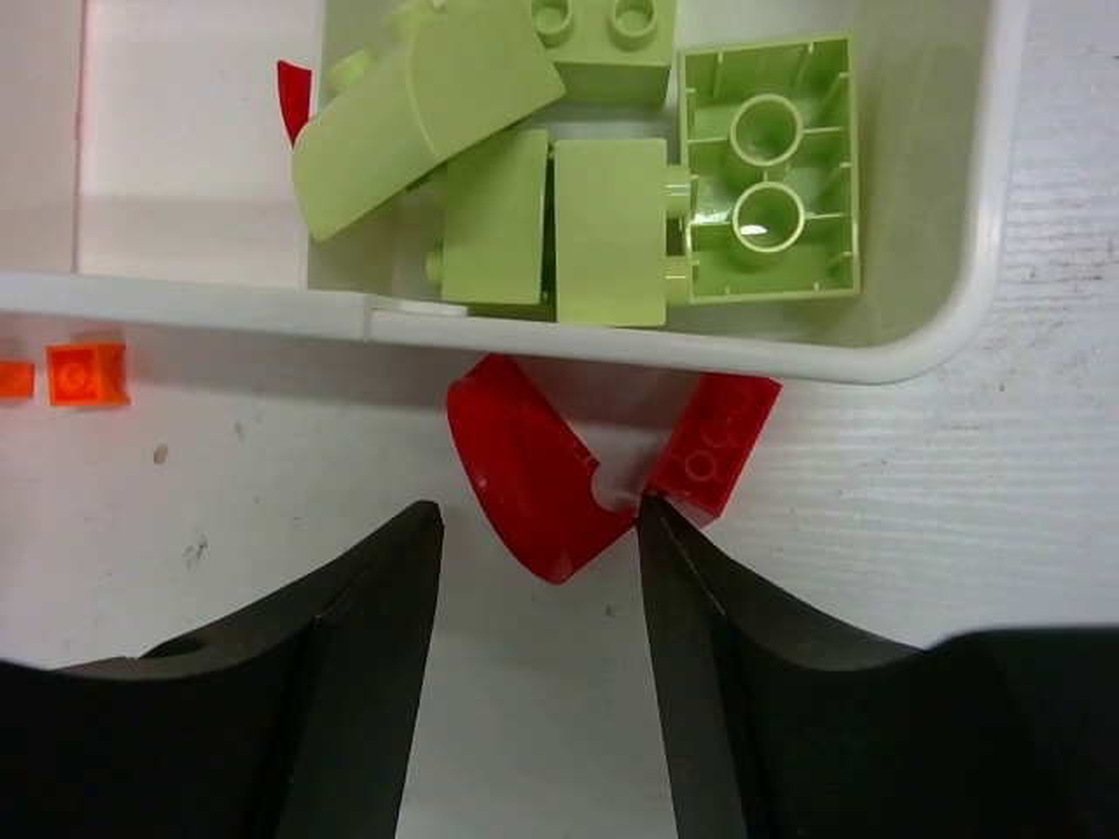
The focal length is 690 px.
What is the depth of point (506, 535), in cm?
15.0
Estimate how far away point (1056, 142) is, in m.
0.139
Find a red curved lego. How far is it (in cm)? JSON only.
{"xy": [530, 471], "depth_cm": 14.9}
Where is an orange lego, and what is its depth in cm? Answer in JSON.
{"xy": [88, 371], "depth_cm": 17.5}
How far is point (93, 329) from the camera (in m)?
0.182
